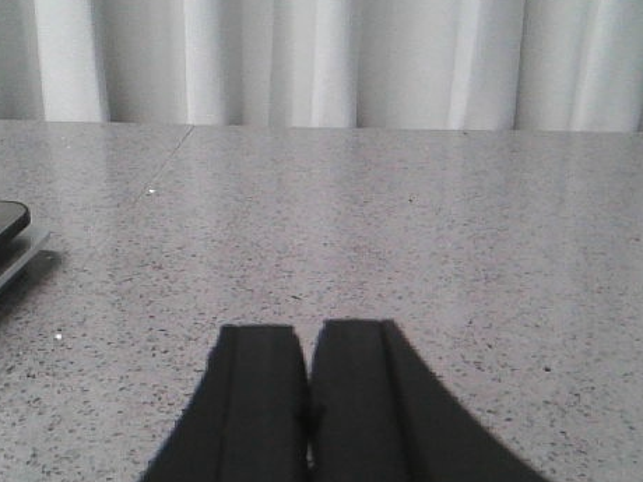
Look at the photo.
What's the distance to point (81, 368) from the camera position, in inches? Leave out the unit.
12.2
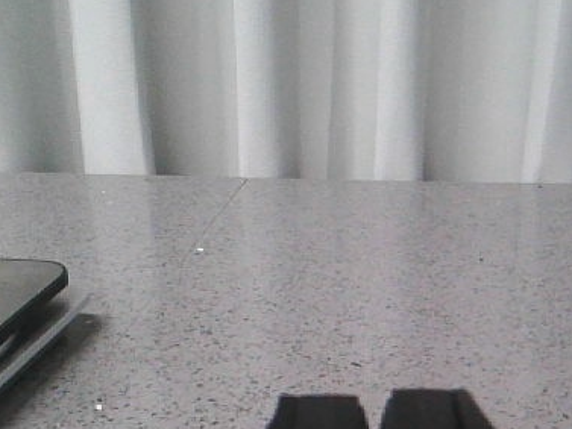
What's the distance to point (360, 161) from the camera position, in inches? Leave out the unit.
28.5
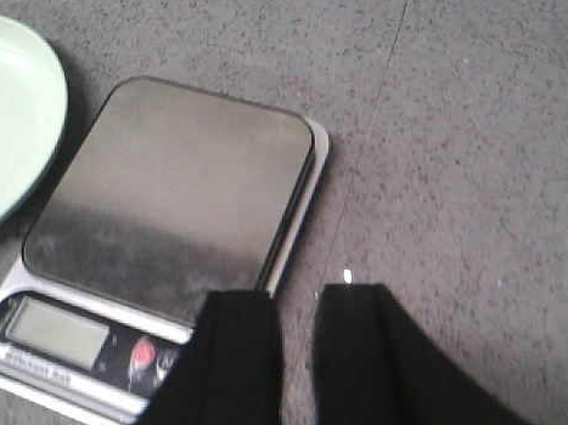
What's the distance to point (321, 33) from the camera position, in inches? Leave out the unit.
17.0
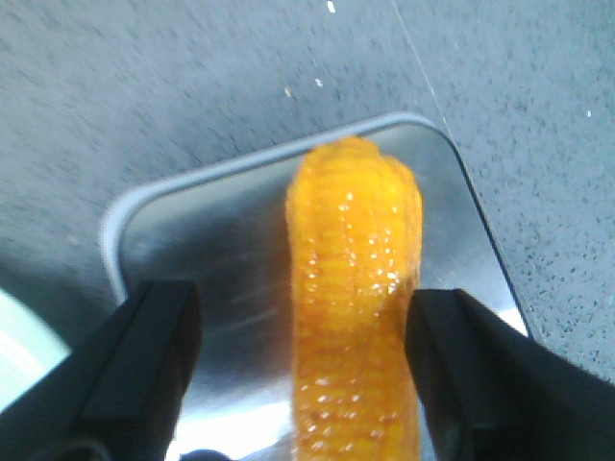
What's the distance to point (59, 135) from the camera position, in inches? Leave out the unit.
8.0
